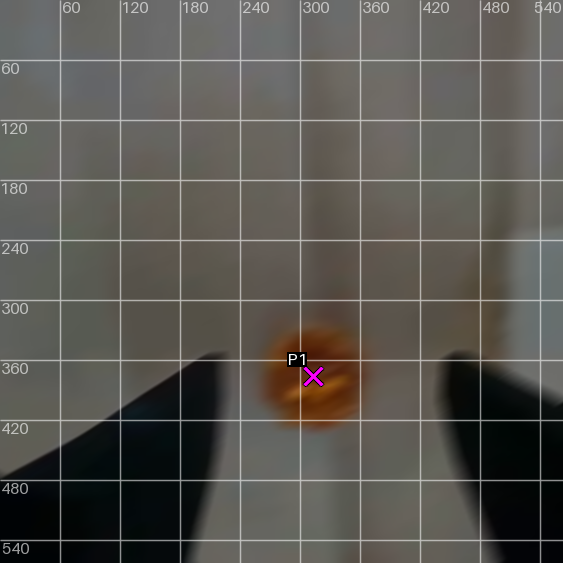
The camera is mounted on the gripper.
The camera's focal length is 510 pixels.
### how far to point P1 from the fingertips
0.007 m

